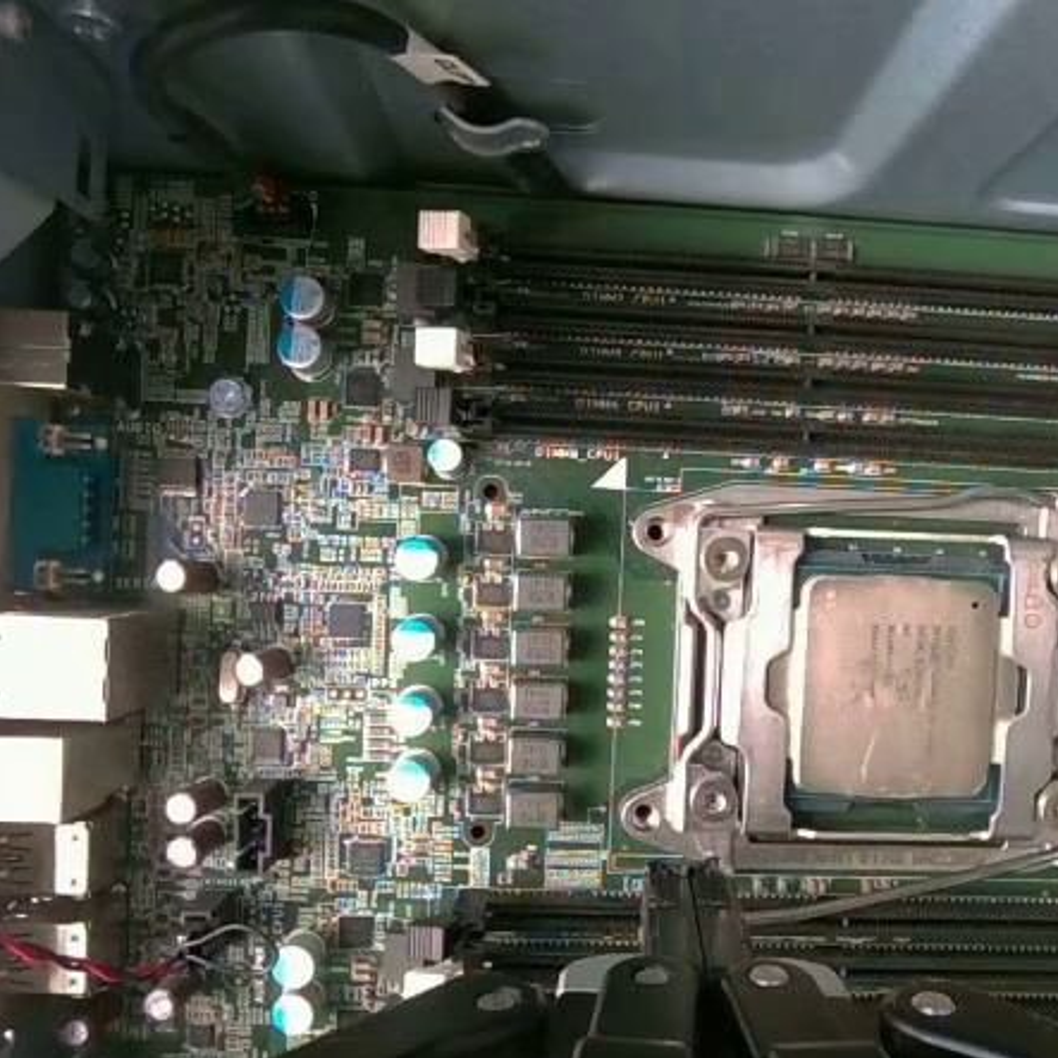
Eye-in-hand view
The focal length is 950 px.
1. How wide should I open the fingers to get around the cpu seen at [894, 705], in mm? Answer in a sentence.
The width of the cpu seen at [894, 705] is 41 mm.
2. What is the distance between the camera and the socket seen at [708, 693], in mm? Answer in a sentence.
Measured from the camera, the socket seen at [708, 693] is 184 mm away.
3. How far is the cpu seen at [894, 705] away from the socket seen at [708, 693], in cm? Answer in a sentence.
The distance separating the cpu seen at [894, 705] and the socket seen at [708, 693] is roughly 3.6 cm.
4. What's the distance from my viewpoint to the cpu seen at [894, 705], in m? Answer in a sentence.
Measured from the camera, the cpu seen at [894, 705] is 0.184 m away.
